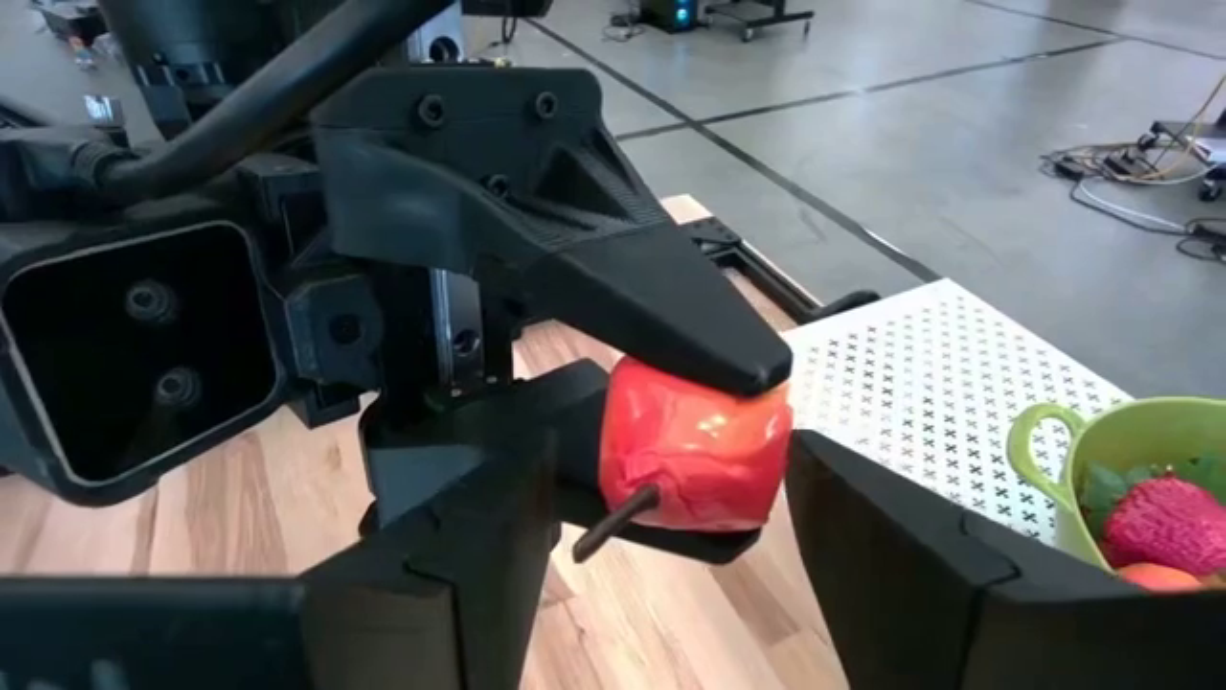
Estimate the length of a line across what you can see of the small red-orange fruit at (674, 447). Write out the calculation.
Actual size ≈ 2.7 cm
Opposite edges: (600, 436), (785, 465)
Size in pixels = √((785 − 600)² + (465 − 436)²) = 187 px
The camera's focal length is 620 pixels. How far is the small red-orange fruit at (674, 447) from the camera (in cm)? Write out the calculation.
Depth = focal length × actual size ÷ size in pixels = 620 × 2.7 ÷ 187 = 9.0 cm
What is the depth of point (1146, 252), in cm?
226.8
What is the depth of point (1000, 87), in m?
3.60
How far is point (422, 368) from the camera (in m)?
0.14
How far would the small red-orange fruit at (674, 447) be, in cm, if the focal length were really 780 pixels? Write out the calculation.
Depth = focal length × actual size ÷ size in pixels = 780 × 2.7 ÷ 187 = 11.3 cm
